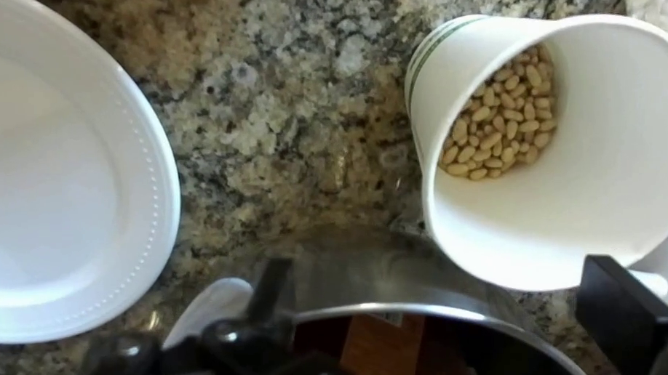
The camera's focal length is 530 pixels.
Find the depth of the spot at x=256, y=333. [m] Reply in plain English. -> Looking through the camera, the spot at x=256, y=333 is about 0.112 m away.
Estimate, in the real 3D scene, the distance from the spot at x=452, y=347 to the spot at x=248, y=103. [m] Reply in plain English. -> The vector from the spot at x=452, y=347 to the spot at x=248, y=103 has a length of 0.165 m.
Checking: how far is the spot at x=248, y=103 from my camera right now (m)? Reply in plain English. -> The estimated depth of the spot at x=248, y=103 from the camera is 0.257 m.
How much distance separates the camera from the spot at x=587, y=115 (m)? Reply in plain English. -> From the viewpoint of this photo, the spot at x=587, y=115 is 0.220 m away.
